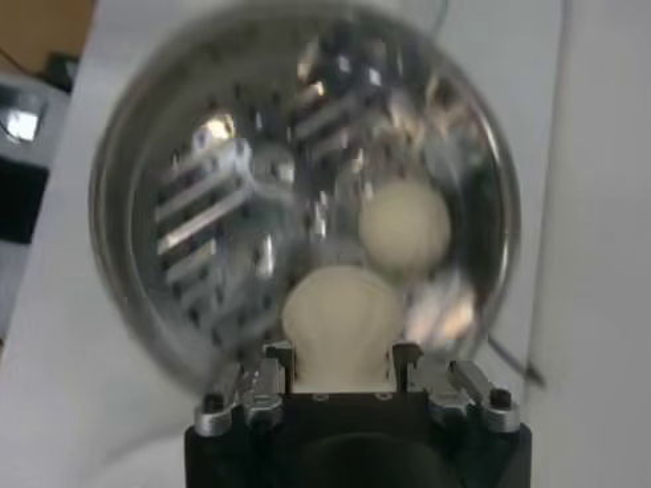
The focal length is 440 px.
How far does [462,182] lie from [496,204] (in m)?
0.038

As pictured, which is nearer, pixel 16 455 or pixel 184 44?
pixel 184 44

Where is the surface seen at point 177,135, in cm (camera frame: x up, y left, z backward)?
(8.7, 11.9, -35.2)

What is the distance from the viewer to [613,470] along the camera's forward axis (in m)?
0.518

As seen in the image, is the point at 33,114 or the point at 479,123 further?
the point at 33,114

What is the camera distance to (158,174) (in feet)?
1.130

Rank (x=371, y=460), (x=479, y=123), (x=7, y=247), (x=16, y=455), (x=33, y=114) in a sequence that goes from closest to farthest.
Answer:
1. (x=371, y=460)
2. (x=479, y=123)
3. (x=16, y=455)
4. (x=7, y=247)
5. (x=33, y=114)

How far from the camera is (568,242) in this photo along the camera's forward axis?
54.0cm

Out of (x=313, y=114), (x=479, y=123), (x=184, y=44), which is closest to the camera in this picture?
(x=184, y=44)

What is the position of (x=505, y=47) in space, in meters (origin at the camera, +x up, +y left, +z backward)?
(0.256, -0.235, -0.573)

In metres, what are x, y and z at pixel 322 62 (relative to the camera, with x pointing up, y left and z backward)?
(0.151, 0.002, -0.367)

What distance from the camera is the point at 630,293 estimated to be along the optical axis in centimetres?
55.0

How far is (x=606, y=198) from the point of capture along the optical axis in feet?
1.823

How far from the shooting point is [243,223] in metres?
0.354

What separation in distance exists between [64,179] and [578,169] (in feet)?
2.011

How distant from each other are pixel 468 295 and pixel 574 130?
0.363 metres

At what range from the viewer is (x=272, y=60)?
36.9cm

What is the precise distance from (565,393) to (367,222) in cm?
35.9

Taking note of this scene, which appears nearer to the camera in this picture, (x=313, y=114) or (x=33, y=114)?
(x=313, y=114)

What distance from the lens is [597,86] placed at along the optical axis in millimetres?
574

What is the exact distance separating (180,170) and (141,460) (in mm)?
296

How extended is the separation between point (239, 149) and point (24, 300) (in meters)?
0.293

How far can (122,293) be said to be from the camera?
0.877 feet
